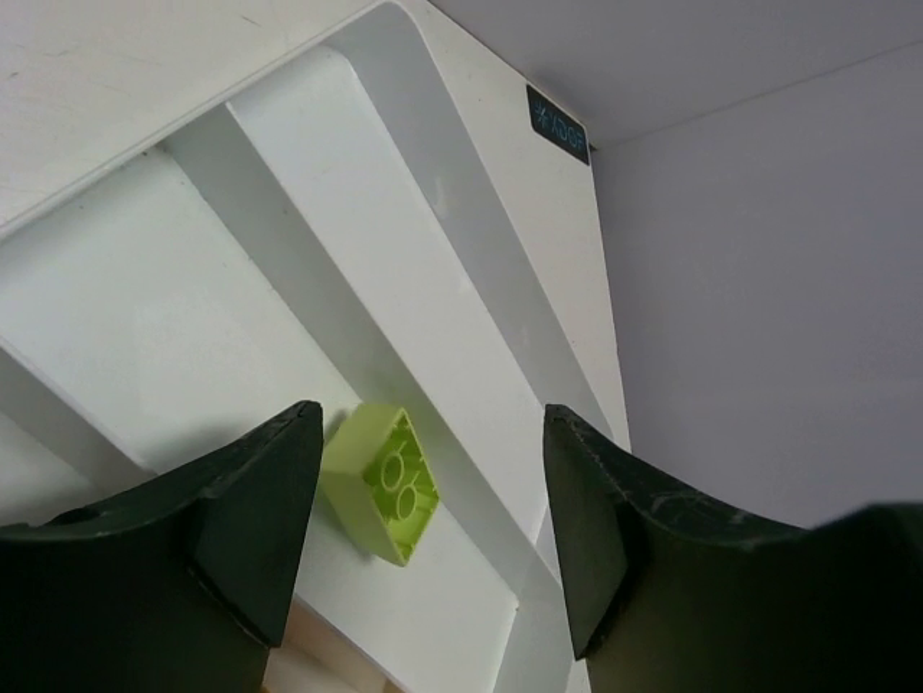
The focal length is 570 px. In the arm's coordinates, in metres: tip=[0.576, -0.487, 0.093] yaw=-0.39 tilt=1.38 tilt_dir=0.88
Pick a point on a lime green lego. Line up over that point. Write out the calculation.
Lime green lego: pixel (377, 477)
Where the gripper would land: (275, 437)
Gap right in the image ≈ 0.016 m
Gap up in the image ≈ -0.013 m
Image right, in the arm's axes = (cos(yaw), sin(yaw)) = (cos(-0.39), sin(-0.39)) = (0.925, -0.380)
Image up, in the arm's axes = (-sin(yaw), cos(yaw)) = (0.380, 0.925)
Move = gap right × image right + gap up × image up = 0.016 × (0.925, -0.380) + (-0.013) × (0.380, 0.925) = (0.010, -0.018) m
Goal = tip + move = (0.576, -0.487) + (0.010, -0.018) = (0.586, -0.505) m
Length of the move = √(0.010² + (-0.018)²) = 0.021 m
Lined up to begin with (within 0.02 m)? 0.021 ≥ 0.02, so no
